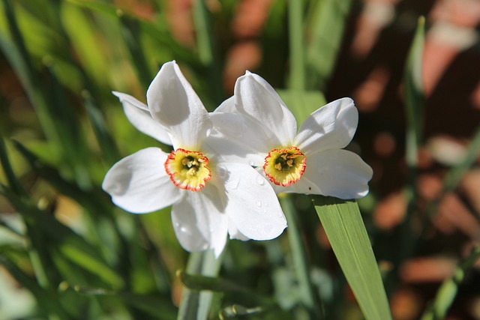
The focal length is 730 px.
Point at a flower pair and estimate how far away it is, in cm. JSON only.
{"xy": [232, 160], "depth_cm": 23.4}
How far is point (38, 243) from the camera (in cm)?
30.3
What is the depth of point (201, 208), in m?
0.245
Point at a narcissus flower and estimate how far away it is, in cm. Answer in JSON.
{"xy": [190, 172], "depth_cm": 24.4}
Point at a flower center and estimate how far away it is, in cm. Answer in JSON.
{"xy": [187, 169], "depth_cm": 24.7}
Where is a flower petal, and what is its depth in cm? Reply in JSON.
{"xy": [178, 108], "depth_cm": 23.0}
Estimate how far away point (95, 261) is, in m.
0.324
